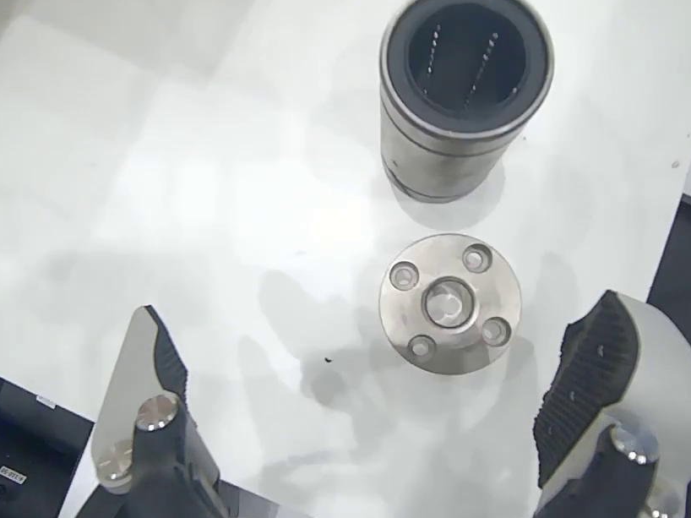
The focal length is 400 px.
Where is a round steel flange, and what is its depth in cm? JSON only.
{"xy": [448, 312], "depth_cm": 17.5}
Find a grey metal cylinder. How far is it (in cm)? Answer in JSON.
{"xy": [462, 89], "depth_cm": 15.1}
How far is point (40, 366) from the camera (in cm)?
18.9
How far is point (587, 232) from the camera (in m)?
0.187
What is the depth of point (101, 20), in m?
0.198
